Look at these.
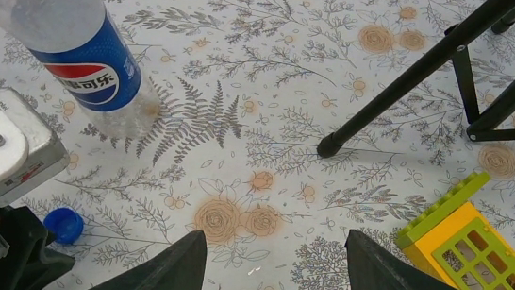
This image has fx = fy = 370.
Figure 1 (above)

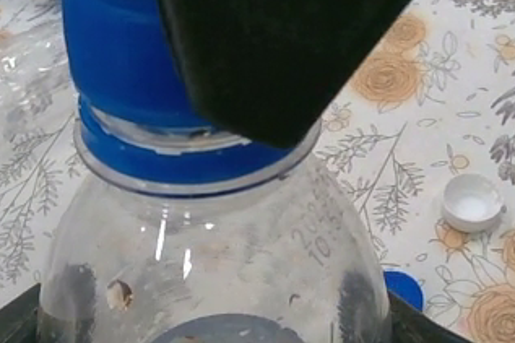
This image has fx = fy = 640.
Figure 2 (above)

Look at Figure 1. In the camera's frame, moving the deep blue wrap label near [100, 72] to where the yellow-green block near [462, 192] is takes 28.4 cm right, 8.5 cm down and 5.7 cm forward.
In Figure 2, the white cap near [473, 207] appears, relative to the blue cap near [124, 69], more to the right.
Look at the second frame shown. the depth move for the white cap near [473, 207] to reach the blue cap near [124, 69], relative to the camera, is closer
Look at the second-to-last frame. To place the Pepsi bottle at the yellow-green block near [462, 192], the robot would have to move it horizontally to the right in the image.
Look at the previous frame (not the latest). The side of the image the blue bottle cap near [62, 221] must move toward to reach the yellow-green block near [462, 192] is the right.
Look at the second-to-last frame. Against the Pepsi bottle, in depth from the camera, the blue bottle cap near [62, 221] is farther.
